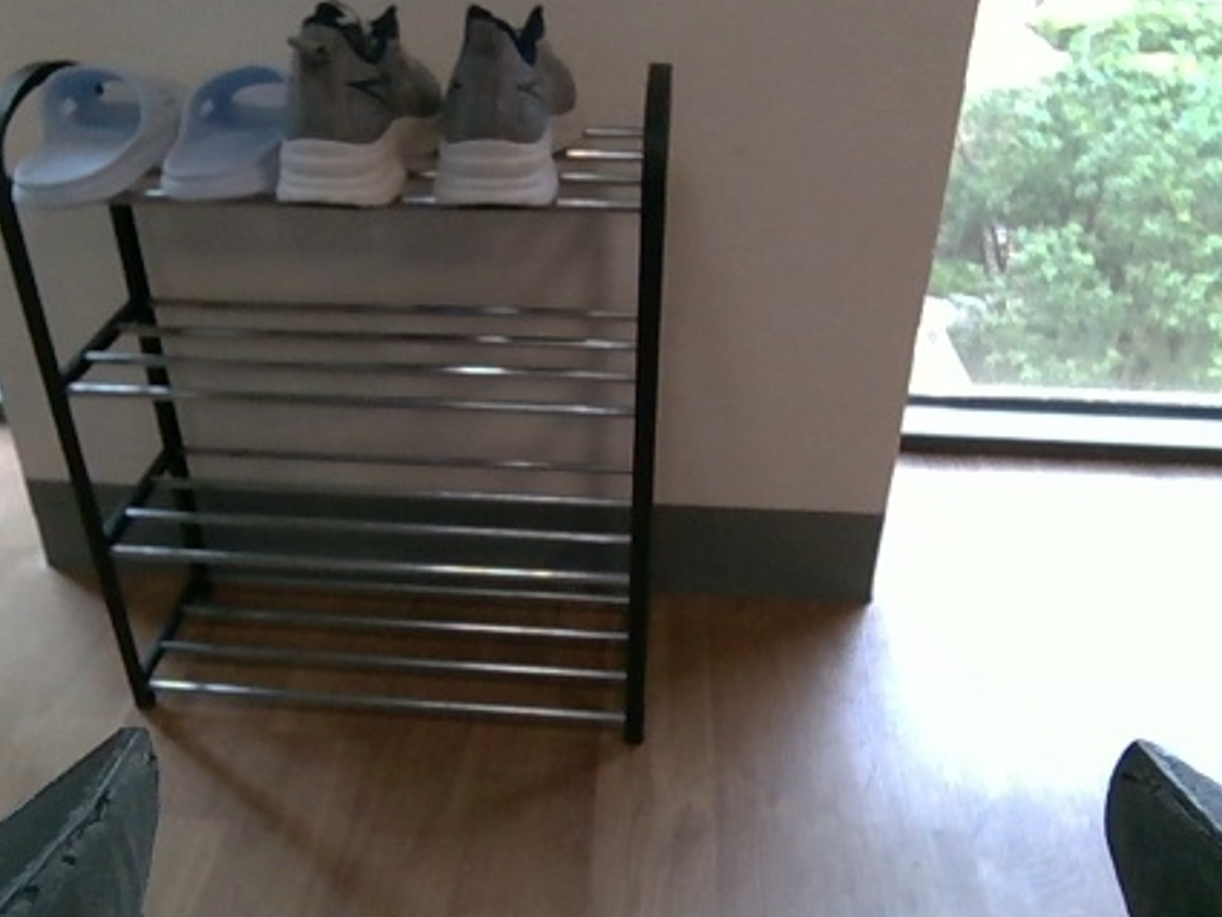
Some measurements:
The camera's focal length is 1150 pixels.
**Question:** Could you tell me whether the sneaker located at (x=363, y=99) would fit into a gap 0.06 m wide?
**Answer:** no

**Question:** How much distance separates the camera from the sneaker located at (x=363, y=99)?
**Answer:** about 0.788 m

